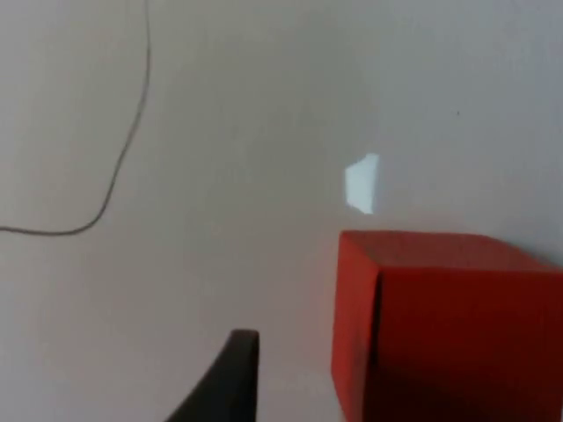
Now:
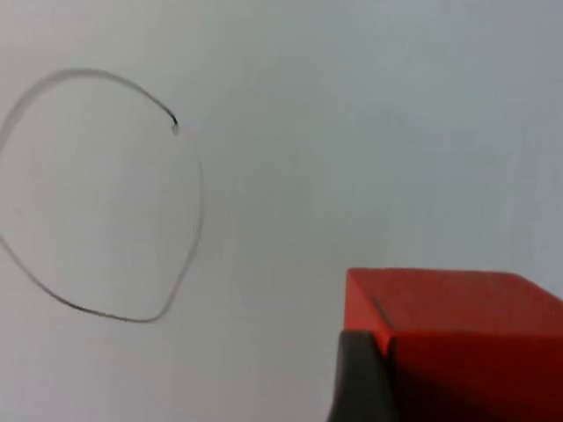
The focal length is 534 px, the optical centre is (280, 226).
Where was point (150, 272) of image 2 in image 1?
[87, 171]
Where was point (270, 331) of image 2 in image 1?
[273, 242]
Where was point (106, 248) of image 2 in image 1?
[15, 140]
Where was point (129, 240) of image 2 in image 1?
[47, 125]
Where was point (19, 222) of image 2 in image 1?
out of view
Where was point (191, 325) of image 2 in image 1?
[159, 244]
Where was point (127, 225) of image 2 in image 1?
[39, 102]
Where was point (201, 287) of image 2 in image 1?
[166, 188]
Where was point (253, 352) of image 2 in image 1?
[252, 274]
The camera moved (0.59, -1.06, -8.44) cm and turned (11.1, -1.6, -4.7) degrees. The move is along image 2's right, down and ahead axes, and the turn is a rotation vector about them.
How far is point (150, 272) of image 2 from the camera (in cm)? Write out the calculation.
In image 1: (87, 171)
Lens distortion: small
With the camera's turn undone = (87, 171) rotated by (-11.1, 1.6, 4.7) degrees = (105, 260)
Shift in x = 105 - 150 = -45 px
Pixels from centre = 105 - 280 = -175 px
Depth = (focal length · move right - pixels from centre · move ahead) / shift = (534 · 0.59 - (-175) · (-8.44)) / (-45) = (315.06 - 1477) / (-45) = -1161.94 / (-45) = 25.8 cm
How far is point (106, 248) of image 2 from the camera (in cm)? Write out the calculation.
In image 1: (15, 140)
Lens distortion: small
With the camera's turn undone = (15, 140) rotated by (-11.1, 1.6, 4.7) degrees = (41, 224)
Shift in x = 41 - 106 = -65 px
Pixels from centre = 41 - 280 = -239 px
Depth = (focal length · move right - pixels from centre · move ahead) / shift = (534 · 0.59 - (-239) · (-8.44)) / (-65) = (315.06 - 2017.16) / (-65) = -1702.1 / (-65) = 26.2 cm
